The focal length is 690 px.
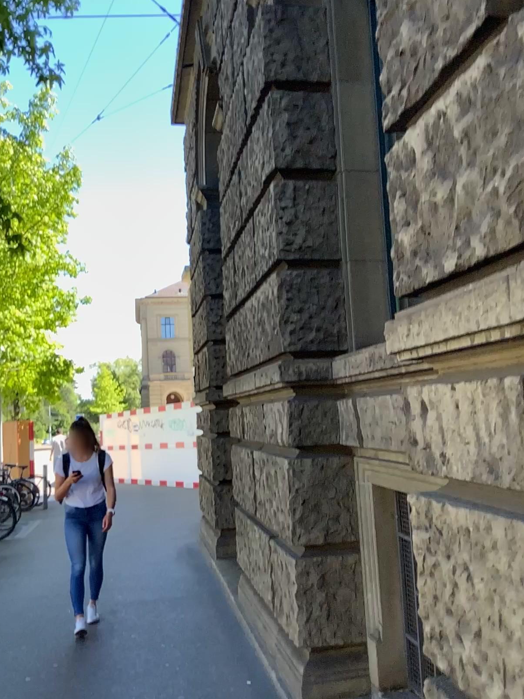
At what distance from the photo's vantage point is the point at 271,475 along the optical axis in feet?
12.9

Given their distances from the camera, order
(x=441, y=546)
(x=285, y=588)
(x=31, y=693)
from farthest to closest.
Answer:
(x=31, y=693), (x=285, y=588), (x=441, y=546)

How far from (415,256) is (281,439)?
2.07 m

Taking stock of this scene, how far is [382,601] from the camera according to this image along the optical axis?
347 centimetres

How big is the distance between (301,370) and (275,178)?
1.09 m

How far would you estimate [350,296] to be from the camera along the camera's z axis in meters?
3.77

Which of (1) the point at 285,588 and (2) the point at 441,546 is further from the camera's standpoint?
(1) the point at 285,588

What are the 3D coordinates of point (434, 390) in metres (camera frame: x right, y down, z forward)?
(0.46, 0.11, 1.82)

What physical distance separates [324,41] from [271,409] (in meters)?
2.12

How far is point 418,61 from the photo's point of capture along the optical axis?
6.02ft

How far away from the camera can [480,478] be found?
160cm

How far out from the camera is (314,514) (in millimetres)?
3673

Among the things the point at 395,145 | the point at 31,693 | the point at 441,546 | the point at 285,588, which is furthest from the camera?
the point at 31,693

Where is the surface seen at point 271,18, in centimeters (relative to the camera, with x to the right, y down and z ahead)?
(6, -193, 400)

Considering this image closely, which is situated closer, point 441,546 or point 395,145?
point 441,546

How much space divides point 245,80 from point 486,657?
12.4ft

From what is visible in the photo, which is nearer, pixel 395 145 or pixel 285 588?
pixel 395 145

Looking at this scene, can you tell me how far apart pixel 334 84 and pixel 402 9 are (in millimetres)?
2014

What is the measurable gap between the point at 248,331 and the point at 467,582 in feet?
10.5

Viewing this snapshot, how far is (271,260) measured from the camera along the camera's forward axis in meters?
3.90

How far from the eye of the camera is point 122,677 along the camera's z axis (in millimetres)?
4264

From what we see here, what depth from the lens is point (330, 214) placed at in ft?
12.6

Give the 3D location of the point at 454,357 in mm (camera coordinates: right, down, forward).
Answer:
(499, 21, 1778)
